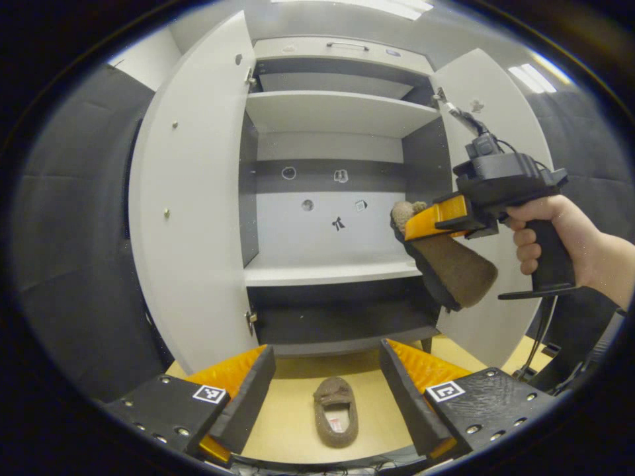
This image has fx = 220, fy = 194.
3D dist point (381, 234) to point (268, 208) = 14 in
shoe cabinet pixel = (334, 198)
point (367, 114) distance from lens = 17 in
